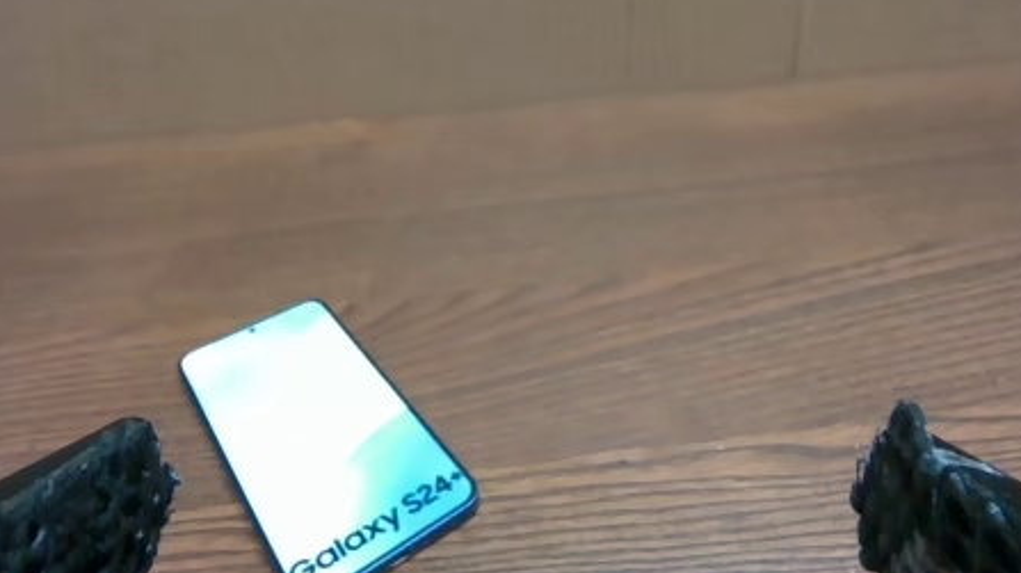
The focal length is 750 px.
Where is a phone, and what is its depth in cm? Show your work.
Pixel: (355, 482)
Opposite edges: (241, 488), (410, 407)
Apparent span = sqrt((410 - 241)**2 + (488 - 407)**2) = 187 px
Actual span ~ 7.2 cm
Depth = focal length * actual span / apparent span = 750 * 7.2 / 187 = 28.9 cm
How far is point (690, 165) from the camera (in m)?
0.516
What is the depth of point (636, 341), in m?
0.361
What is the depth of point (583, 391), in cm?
33.4
